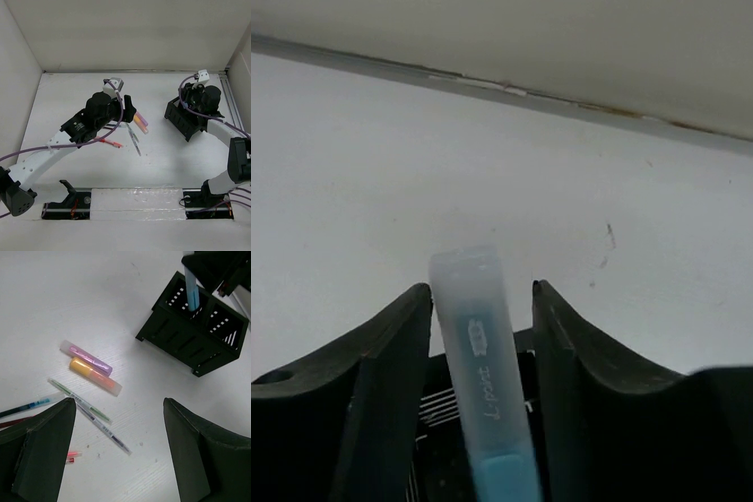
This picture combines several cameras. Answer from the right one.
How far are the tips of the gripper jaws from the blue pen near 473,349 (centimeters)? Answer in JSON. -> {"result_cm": 2.0}
